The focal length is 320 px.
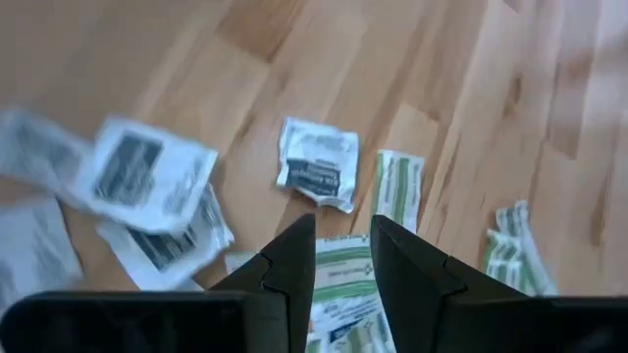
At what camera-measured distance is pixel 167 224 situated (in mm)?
150

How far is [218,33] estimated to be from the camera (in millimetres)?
185

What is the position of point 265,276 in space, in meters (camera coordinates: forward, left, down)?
(0.065, 0.010, 0.020)

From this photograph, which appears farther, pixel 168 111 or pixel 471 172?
pixel 471 172

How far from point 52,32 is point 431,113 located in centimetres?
22.9

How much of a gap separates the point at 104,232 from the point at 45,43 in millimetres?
97

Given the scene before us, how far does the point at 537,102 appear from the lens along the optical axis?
0.903 ft

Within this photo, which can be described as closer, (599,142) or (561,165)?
(561,165)

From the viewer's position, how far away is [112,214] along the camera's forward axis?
0.478 feet

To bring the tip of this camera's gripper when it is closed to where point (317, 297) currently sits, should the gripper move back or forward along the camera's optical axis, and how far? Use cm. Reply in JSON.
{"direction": "forward", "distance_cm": 7.0}

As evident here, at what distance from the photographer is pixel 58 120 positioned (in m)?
0.150

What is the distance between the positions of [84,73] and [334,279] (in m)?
0.171

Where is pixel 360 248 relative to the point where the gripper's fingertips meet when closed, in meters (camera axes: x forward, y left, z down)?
(0.083, -0.017, 0.023)

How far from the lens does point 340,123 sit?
0.670ft

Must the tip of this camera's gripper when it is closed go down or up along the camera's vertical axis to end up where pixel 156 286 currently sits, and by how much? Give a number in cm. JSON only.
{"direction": "down", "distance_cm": 3.3}

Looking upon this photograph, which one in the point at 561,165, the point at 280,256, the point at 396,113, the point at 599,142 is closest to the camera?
the point at 280,256

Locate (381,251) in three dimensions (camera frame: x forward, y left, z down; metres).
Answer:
(0.093, -0.019, 0.021)

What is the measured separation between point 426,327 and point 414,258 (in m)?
0.015

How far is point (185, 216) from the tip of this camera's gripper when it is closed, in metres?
0.087

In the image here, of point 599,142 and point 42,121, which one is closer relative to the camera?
point 42,121

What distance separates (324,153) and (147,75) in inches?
4.17

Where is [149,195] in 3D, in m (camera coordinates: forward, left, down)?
(0.152, 0.080, 0.008)

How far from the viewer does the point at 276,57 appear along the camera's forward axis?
0.196 metres

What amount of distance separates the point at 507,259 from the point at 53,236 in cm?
27.6

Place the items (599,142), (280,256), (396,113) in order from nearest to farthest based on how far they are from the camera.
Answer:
1. (280,256)
2. (396,113)
3. (599,142)

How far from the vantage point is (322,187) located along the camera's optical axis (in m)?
0.189

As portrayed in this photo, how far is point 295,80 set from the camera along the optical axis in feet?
0.650
